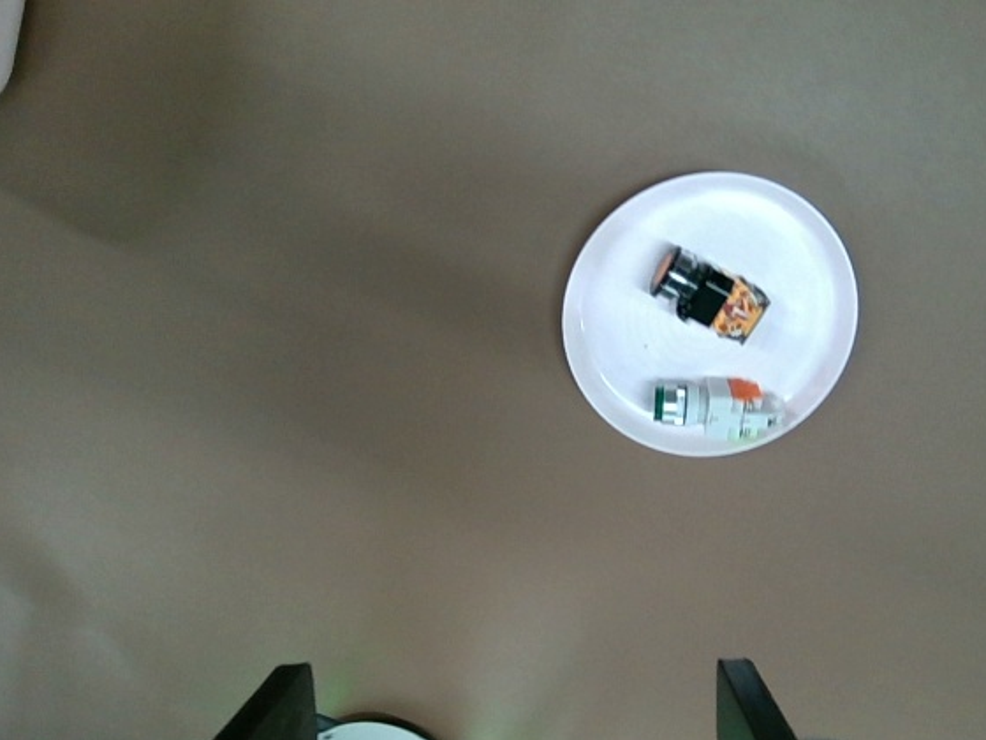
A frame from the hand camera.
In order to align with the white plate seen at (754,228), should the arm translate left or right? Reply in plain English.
right
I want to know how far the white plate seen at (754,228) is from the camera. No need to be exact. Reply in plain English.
Around 417 mm.
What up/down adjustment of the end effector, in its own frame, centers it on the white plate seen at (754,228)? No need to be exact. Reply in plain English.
Looks like 150 mm up.
